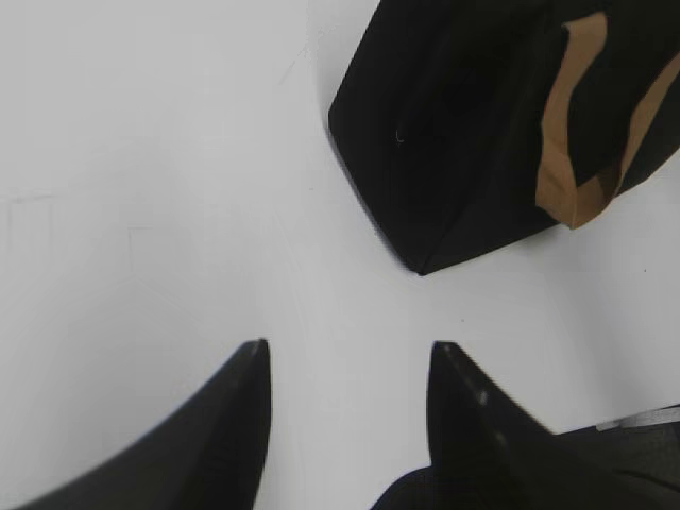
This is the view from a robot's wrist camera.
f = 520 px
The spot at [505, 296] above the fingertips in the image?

yes

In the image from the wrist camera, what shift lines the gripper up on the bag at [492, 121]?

right 0.068 m and up 0.038 m

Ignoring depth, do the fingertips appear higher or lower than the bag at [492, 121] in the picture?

lower

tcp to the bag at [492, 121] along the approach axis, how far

0.152 m

